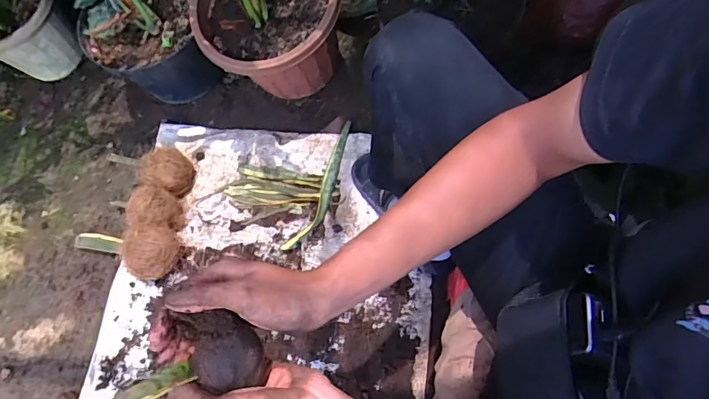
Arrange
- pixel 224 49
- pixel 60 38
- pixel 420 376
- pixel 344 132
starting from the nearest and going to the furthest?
pixel 420 376
pixel 224 49
pixel 344 132
pixel 60 38

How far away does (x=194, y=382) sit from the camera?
0.344 metres

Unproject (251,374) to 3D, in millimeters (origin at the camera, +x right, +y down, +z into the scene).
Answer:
(-81, 137, 356)

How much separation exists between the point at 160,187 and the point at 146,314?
0.817 feet

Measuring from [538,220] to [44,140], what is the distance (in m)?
1.120

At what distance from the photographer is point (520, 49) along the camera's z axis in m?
0.922

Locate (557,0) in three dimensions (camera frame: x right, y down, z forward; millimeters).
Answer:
(403, -394, 899)

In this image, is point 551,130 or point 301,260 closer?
point 551,130

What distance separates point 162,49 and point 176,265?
1.393 feet

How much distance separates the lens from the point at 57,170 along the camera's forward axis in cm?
104.6

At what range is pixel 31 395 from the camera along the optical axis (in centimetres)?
83.7

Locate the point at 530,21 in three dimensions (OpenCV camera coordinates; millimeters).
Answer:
(351, -356, 907)

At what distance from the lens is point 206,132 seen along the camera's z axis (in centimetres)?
103.8

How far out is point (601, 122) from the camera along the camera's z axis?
1.021 ft

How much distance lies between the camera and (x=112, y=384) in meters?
0.834

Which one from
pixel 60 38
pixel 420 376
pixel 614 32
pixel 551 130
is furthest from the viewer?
pixel 60 38

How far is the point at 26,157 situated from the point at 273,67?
0.694 metres

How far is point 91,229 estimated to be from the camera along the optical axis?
979mm

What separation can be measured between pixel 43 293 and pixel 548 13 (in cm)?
116.9

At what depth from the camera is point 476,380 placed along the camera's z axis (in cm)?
62.2

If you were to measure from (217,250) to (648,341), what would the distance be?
29.69 inches

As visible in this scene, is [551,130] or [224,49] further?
[224,49]
